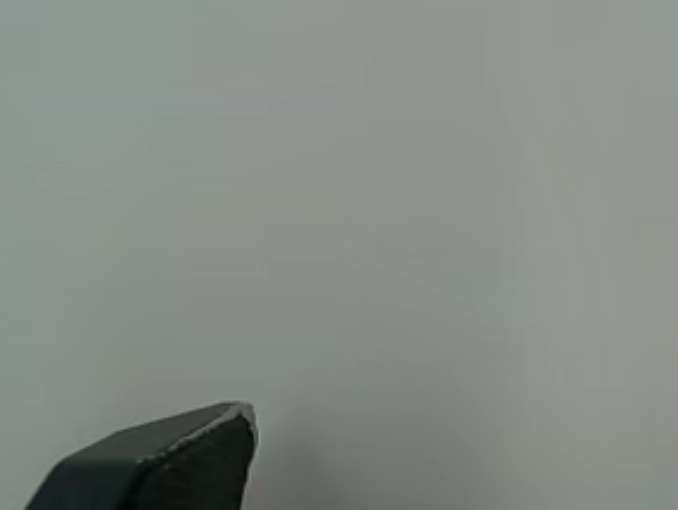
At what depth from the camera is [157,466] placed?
0.076 m

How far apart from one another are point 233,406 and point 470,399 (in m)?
0.034

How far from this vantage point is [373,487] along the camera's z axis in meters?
0.113

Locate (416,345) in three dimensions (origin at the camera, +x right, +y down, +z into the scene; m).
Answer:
(0.010, 0.012, 0.126)

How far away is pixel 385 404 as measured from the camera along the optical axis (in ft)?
0.394

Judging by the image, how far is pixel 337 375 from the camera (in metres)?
0.123

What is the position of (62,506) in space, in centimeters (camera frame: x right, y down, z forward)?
(-2.0, 1.8, 7.0)

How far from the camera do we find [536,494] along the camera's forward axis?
112 millimetres

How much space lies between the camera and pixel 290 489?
4.45 inches

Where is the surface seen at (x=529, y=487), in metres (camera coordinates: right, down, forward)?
(0.024, 0.029, 0.113)

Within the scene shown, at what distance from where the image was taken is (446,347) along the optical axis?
0.125 m

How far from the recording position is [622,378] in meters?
0.121

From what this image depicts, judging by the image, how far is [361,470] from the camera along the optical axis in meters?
0.115
